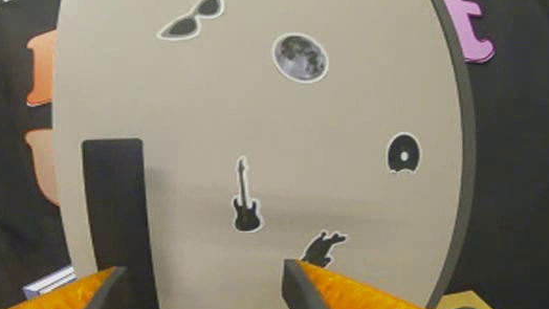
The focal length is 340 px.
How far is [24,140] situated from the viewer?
921 millimetres

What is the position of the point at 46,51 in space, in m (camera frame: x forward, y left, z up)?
(0.919, 0.746, 0.407)

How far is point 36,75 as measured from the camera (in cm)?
91.8

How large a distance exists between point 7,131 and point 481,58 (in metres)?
1.539

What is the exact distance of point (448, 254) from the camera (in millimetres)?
374

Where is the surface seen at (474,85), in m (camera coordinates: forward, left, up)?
(0.824, -0.569, 0.212)

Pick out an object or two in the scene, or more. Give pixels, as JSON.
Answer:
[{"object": "guitar", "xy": [242, 204]}, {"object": "dark vertical handle", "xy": [119, 224]}, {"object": "moon", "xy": [301, 58]}]

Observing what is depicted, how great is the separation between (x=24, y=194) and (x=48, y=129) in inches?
10.96

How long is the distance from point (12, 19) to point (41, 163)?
709 mm

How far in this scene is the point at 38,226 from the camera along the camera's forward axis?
3.025 feet

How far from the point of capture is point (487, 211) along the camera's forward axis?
823mm

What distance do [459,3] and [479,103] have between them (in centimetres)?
34.3

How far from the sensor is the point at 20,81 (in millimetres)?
924

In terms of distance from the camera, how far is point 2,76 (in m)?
0.929

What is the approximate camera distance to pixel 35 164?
912 millimetres
